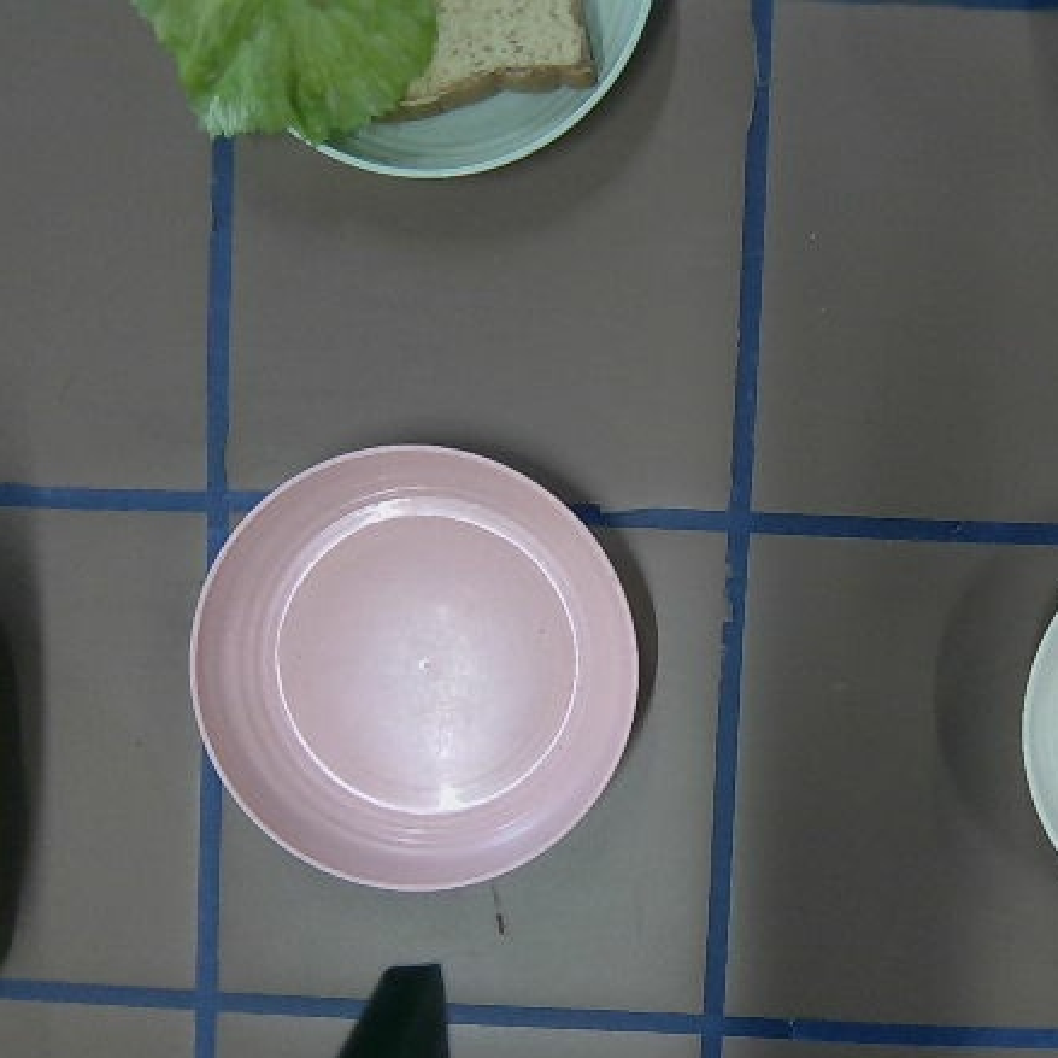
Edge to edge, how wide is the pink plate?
roughly 202 mm
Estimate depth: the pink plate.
roughly 524 mm
